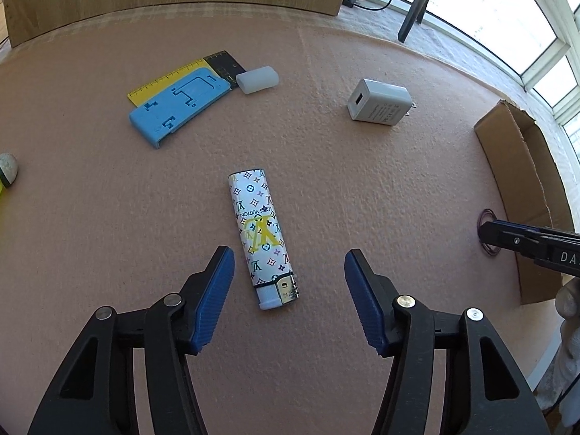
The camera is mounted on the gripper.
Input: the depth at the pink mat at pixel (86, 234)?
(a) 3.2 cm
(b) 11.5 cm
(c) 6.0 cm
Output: (b)
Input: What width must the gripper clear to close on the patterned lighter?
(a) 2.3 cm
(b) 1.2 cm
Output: (a)
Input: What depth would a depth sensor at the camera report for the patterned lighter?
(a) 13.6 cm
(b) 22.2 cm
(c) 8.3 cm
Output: (a)
